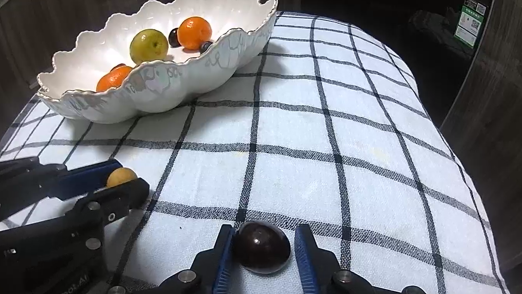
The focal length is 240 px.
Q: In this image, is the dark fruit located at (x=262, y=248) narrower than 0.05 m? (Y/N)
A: Y
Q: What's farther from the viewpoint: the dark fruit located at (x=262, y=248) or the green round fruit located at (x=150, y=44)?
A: The green round fruit.
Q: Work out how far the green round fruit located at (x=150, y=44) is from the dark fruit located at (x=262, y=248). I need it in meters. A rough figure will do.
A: The distance is about 0.25 m.
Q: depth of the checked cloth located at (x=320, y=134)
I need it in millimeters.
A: Close to 178 mm.
